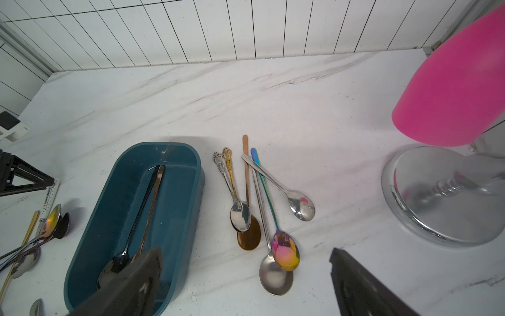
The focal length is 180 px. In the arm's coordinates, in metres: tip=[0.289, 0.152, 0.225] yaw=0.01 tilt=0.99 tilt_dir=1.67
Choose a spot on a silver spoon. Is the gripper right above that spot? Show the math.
Silver spoon: at (300, 203)
Spot straight below the gripper: (263, 264)
Gap right in the picture ~ 0.068 m
Gap up in the picture ~ 0.087 m
Picture right, in the arm's axes = (cos(yaw), sin(yaw)) = (cos(0.01), sin(0.01)) = (1.000, 0.010)
Picture up, in the arm's axes = (-sin(yaw), cos(yaw)) = (-0.010, 1.000)
Move = gap right * picture right + gap up * picture up = 0.068 * (1.000, 0.010) + 0.087 * (-0.010, 1.000) = (0.067, 0.088) m
New position = tip + move = (0.289, 0.152) + (0.067, 0.088) = (0.356, 0.240) m
Length of the move = sqrt(0.067**2 + 0.088**2) = 0.111 m
Lined up (within 0.02 m)? 0.111 >= 0.02, so no
